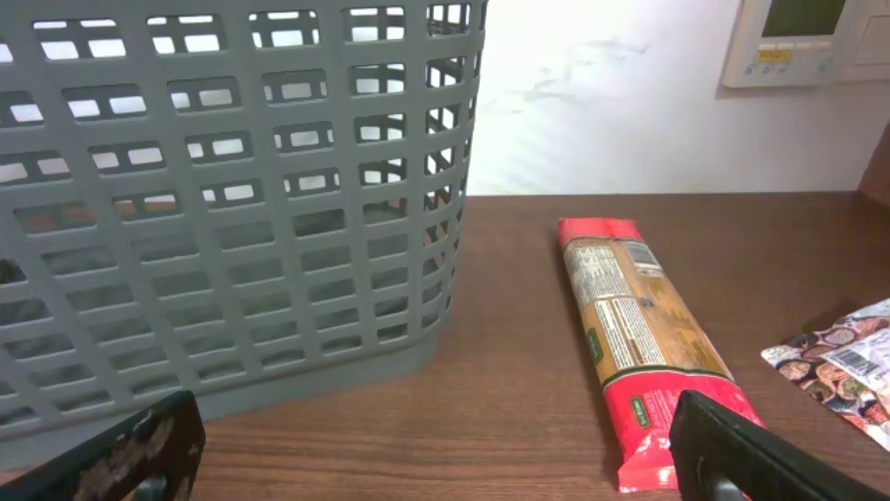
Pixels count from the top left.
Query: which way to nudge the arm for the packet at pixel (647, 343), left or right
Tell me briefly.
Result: The packet at pixel (647, 343) lies to the gripper's right.
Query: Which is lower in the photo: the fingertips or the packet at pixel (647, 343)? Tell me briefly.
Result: The fingertips are lower in the photo.
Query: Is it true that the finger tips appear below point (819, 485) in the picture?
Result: No.
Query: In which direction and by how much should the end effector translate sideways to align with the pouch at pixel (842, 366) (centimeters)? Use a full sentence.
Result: The lateral shift required before the jaws line up with the pouch at pixel (842, 366) is 27.3cm to the right.
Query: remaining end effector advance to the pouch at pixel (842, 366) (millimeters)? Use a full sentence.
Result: To be level with the pouch at pixel (842, 366), the gripper must still advance 175mm.
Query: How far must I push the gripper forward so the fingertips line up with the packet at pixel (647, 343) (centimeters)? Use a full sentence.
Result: In the gripper's forward direction, the gap from the tips to the packet at pixel (647, 343) measures 18.9cm.
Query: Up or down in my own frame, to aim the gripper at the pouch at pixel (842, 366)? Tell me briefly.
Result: Shift down.
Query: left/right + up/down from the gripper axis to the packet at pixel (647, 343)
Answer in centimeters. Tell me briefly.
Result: Shift 14.3cm to the right and 11.9cm down.
